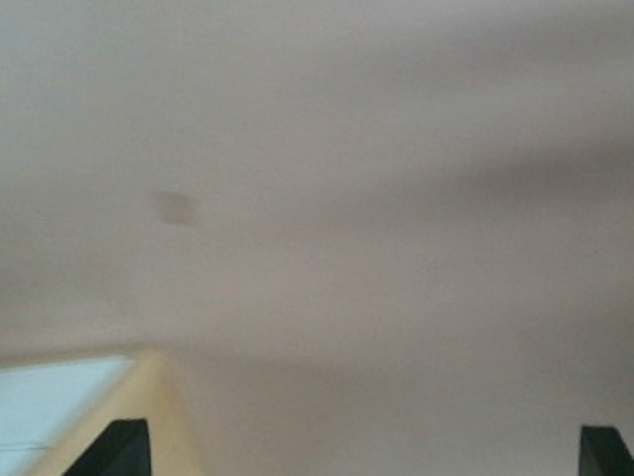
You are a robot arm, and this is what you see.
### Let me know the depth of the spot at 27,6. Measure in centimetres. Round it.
50 centimetres

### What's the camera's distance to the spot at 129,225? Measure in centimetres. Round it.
55 centimetres

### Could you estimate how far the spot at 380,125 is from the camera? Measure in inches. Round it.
18 inches

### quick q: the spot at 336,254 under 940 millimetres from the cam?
Yes

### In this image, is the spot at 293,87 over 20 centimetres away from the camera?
Yes

